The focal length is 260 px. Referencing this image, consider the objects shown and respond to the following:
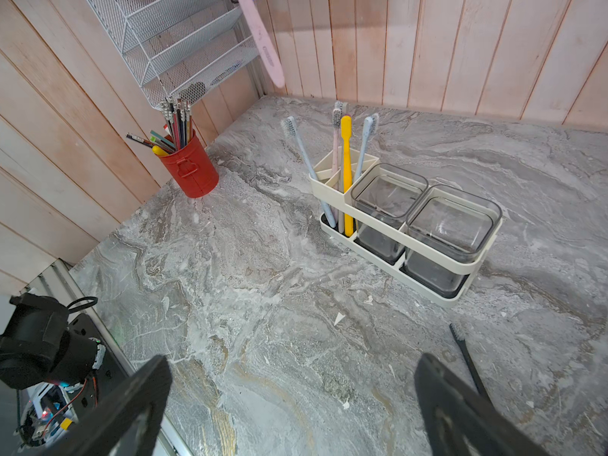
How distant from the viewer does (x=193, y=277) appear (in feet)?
1.535

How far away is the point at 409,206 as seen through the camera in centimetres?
31.9

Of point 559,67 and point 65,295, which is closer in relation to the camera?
point 559,67

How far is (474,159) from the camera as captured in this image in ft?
1.571

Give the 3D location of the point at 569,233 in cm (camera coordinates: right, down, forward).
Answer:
(36.3, 0.7, 36.4)

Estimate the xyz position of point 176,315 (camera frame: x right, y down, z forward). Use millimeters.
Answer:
(-220, 140, 429)

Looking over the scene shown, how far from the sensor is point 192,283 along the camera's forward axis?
1.513 feet

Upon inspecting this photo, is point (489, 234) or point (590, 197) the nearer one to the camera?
point (489, 234)

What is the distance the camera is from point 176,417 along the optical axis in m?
0.337

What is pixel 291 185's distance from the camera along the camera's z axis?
0.555 meters

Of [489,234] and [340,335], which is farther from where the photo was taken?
[340,335]

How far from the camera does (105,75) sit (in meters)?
0.531

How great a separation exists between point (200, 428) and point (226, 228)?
31.2 centimetres

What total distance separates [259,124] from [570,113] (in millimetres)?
680

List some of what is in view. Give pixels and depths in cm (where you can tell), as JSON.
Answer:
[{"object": "yellow toothbrush", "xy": [346, 174], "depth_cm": 35.0}, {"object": "grey marble table", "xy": [243, 276], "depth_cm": 44.4}, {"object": "black toothbrush", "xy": [466, 363], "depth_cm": 30.4}, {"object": "pink toothbrush", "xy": [265, 46]}, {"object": "toothbrush holder", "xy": [471, 265], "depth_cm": 26.5}]

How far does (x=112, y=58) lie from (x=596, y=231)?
895 mm

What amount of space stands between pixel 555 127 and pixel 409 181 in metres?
0.361

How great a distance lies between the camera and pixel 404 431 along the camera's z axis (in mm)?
280
